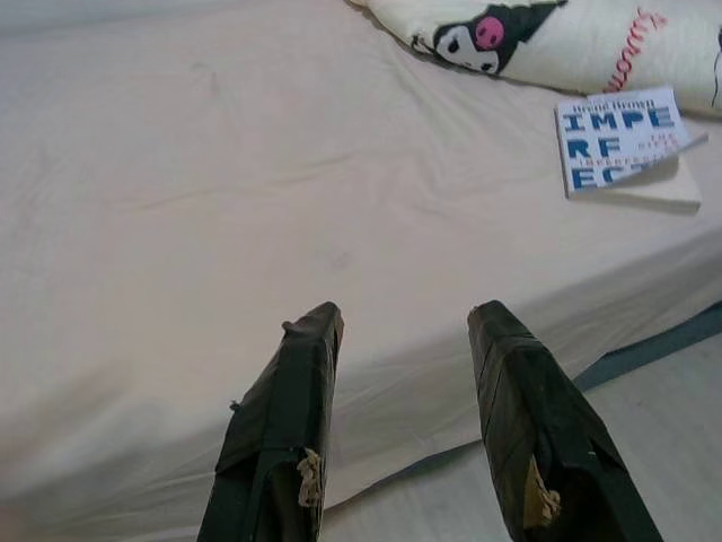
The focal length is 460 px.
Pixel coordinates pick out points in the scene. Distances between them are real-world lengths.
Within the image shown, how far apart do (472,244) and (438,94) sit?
293 millimetres

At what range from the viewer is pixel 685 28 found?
604 mm

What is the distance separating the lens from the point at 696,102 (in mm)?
609

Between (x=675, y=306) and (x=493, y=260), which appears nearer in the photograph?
(x=493, y=260)

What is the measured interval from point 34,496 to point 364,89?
24.19 inches

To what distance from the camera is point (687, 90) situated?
604 mm

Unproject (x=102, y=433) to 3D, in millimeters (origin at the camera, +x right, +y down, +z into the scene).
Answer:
(-214, 135, 368)

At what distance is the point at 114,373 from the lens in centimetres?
39.7

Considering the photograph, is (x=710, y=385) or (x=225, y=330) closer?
(x=225, y=330)

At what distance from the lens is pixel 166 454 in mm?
378

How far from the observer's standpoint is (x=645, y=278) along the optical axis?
0.497 metres

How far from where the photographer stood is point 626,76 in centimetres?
62.2

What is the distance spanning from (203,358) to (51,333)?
148 mm

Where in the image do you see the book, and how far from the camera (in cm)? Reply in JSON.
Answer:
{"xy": [623, 140], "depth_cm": 56.6}

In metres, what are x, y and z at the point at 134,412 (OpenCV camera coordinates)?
(-0.192, 0.121, 0.378)

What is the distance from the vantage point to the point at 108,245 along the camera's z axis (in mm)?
488

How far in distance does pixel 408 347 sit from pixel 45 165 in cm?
51.4
